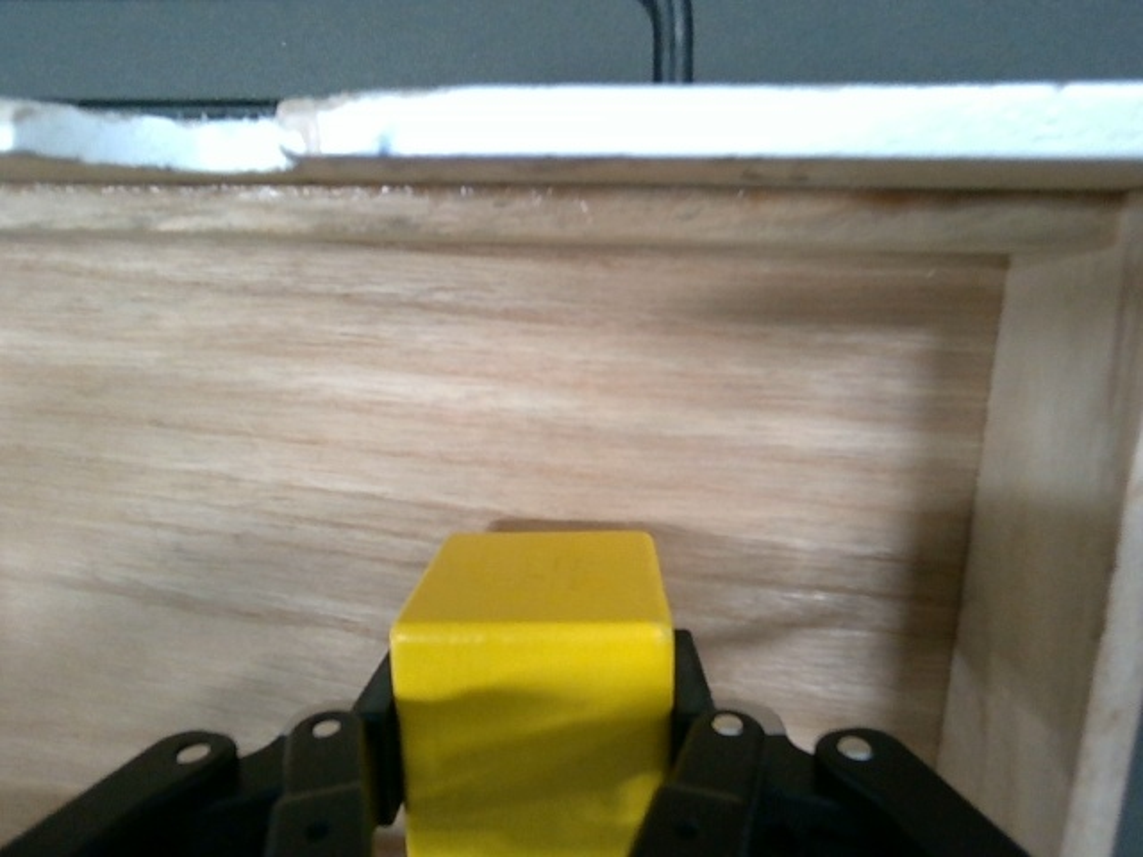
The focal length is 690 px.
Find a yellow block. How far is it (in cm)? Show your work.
Position in the image: (533, 647)
Edge pixels: (395, 694), (672, 694)
Size in pixels = 672 - 395 = 277 px
Physical size: about 4.7 cm
Depth = focal length * physical size / size in pixels = 690 * 4.7 / 277 = 11.7 cm
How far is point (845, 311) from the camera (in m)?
0.160
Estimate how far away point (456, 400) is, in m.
0.174
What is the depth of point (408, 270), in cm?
16.8
